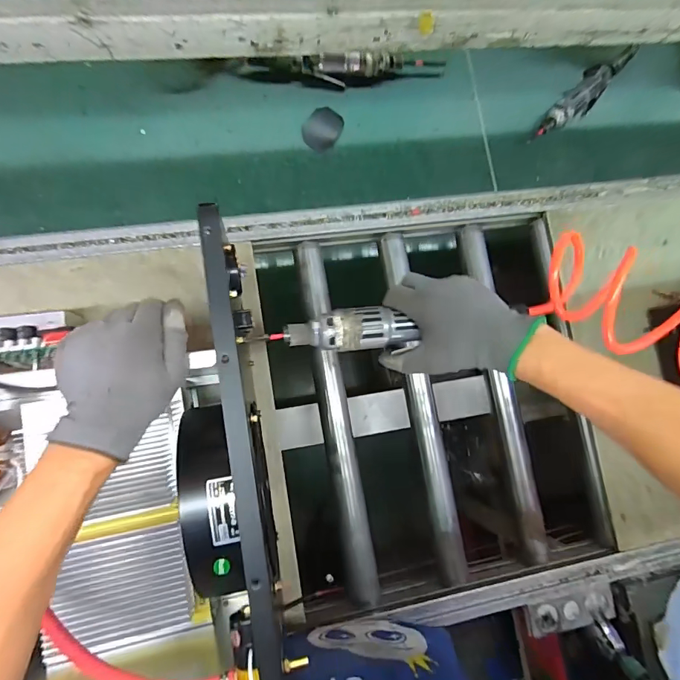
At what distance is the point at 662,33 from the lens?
44.3cm

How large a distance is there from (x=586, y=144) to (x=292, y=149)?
1.771 ft

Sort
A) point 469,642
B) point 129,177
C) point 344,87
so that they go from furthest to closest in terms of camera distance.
point 469,642
point 344,87
point 129,177

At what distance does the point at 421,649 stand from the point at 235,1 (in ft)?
2.205

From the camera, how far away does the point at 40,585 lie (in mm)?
298

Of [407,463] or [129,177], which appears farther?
[407,463]

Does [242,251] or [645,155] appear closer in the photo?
[242,251]

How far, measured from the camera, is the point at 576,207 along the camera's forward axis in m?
0.808

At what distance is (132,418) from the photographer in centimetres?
35.8

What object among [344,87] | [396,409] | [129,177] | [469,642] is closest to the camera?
[129,177]

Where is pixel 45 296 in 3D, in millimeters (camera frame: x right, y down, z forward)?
(-446, -66, 666)

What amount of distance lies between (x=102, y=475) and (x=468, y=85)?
2.785 ft

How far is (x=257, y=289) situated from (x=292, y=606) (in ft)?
1.587

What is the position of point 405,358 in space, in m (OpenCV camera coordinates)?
(0.067, 0.019, 0.446)

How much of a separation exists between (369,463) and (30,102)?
87.7cm

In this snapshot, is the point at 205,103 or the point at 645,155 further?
the point at 645,155

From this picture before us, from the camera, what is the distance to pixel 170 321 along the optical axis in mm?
377

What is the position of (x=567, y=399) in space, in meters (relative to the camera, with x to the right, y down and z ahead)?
(0.195, 0.051, 0.378)

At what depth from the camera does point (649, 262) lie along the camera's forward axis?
0.830 m

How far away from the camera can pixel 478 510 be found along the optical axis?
128.1 centimetres

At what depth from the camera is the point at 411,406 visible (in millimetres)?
761

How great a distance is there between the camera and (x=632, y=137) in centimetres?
83.0

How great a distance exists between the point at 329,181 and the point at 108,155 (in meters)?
0.352
